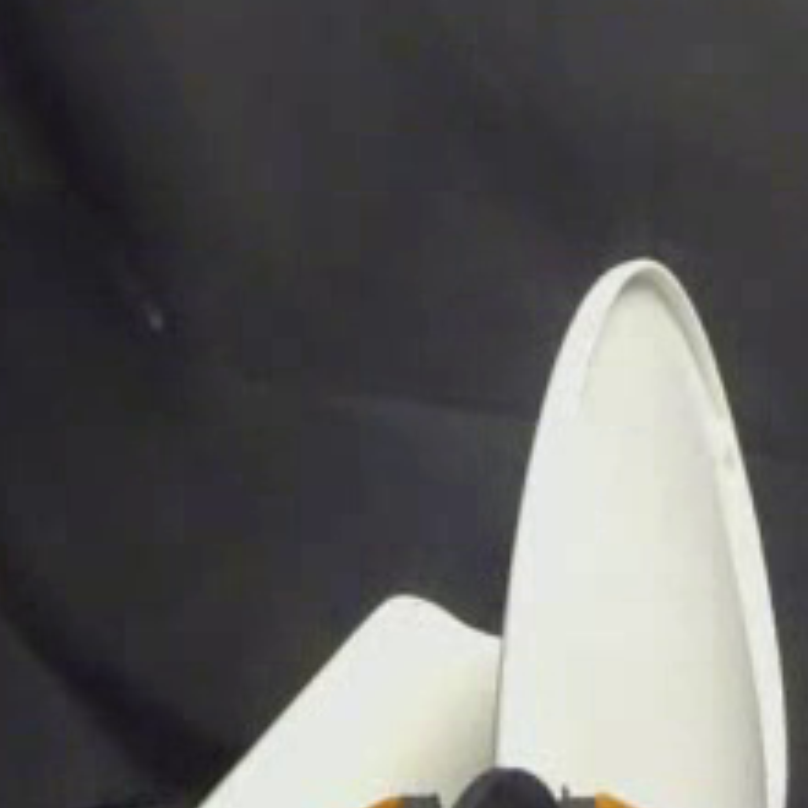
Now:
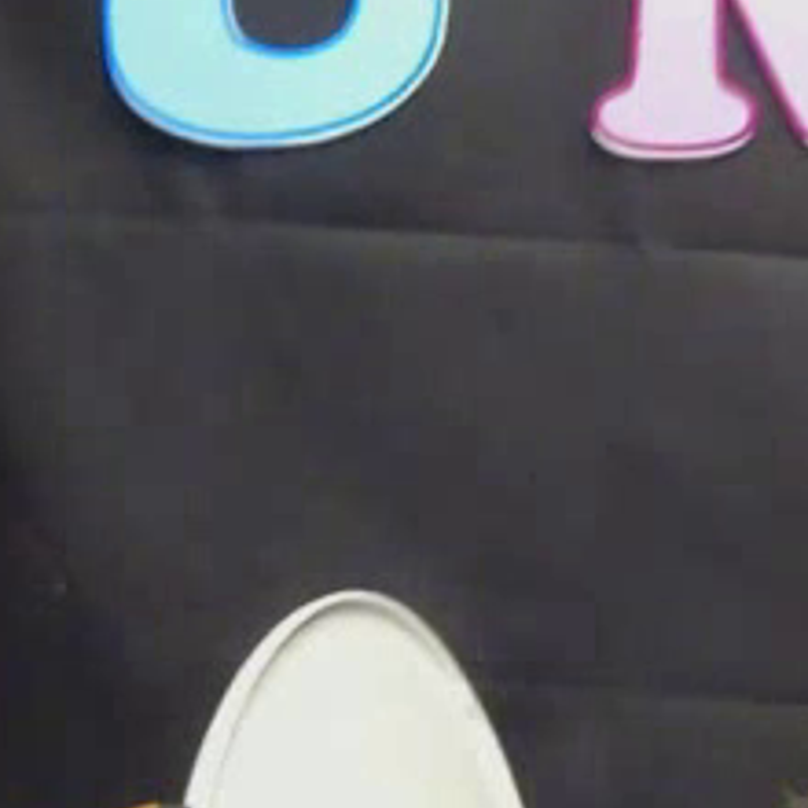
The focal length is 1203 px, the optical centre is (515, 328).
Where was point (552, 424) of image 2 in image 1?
[763, 145]
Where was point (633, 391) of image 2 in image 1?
out of view
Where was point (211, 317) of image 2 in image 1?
[362, 8]
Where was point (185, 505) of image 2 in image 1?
[316, 227]
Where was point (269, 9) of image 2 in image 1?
out of view
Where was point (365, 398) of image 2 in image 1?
[543, 105]
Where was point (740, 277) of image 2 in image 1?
out of view
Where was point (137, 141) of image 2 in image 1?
out of view
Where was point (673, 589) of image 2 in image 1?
out of view
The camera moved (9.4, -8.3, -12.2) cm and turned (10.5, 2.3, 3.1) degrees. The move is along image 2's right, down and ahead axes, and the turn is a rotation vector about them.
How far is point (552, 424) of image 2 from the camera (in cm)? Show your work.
In image 1: (763, 145)
Lens distortion: too large to triangulate
Estimated depth ≈ 87.5 cm
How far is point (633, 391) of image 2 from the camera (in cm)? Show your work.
In image 1: out of view, so can't triangulate
Estimated depth ≈ 86.5 cm
